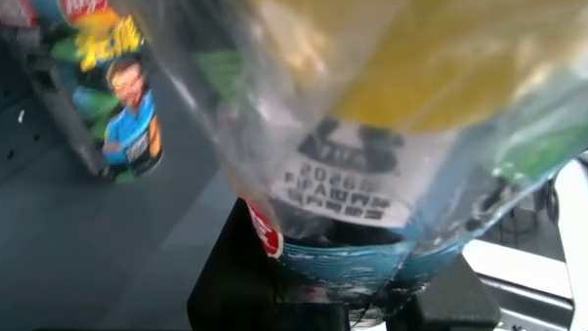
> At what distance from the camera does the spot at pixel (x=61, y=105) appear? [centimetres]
22.3 cm
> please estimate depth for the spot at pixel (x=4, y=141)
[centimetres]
27.1 cm
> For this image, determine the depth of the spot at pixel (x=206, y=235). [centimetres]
26.8 cm
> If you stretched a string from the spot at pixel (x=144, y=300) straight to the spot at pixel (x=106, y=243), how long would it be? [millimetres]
58 mm
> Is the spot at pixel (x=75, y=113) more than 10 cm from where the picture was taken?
yes
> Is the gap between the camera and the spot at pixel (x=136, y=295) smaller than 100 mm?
no
